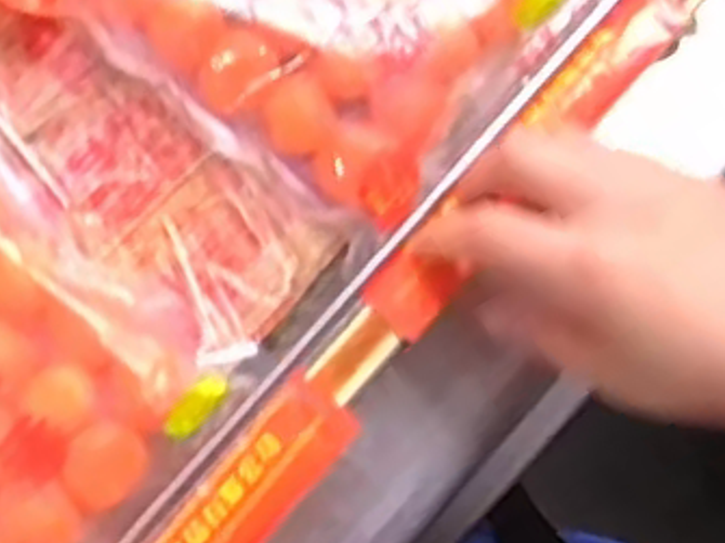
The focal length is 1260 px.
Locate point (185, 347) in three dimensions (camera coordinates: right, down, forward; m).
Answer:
(-0.061, 0.025, 0.424)

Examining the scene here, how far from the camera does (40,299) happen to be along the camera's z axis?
1.343ft

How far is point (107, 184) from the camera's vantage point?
43.9cm

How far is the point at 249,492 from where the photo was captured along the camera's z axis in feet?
1.36

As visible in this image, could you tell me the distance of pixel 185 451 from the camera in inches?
16.48

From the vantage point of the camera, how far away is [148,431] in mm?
415

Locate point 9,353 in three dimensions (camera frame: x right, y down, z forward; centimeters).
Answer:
(-11.9, 2.8, 41.5)

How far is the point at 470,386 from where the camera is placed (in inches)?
18.30

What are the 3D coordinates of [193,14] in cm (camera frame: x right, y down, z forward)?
(-5.9, -8.9, 42.9)

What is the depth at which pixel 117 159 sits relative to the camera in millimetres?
440

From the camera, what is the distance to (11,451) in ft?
1.31

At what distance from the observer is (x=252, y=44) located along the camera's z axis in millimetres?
434
